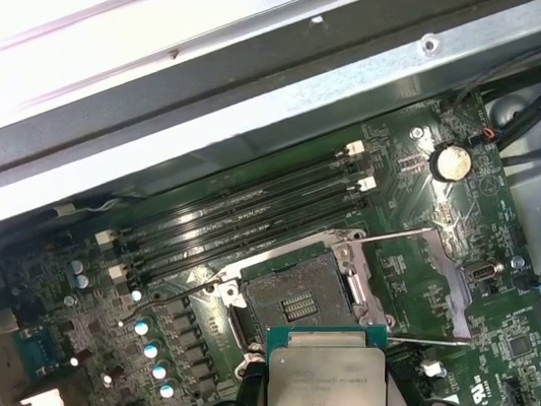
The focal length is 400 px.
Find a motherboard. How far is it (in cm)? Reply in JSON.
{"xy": [379, 222], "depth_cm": 24.3}
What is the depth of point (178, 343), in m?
0.25
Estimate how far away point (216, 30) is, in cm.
25.8
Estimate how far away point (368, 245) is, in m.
0.24
